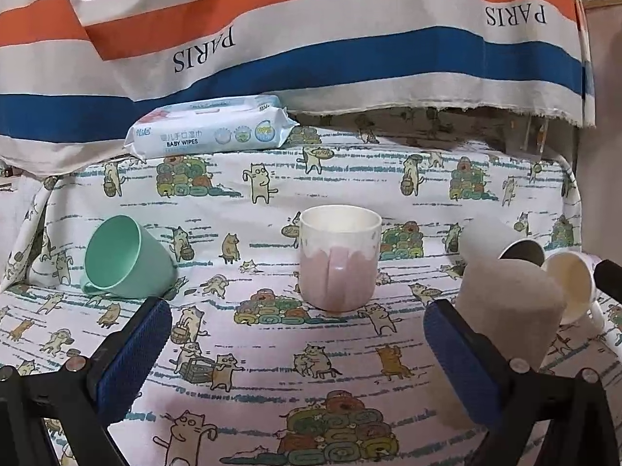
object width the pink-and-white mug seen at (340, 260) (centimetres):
7.6
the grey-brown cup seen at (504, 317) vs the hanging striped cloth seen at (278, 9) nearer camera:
grey-brown cup
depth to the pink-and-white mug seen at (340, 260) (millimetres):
262
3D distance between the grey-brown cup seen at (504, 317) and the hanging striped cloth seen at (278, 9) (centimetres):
42.4
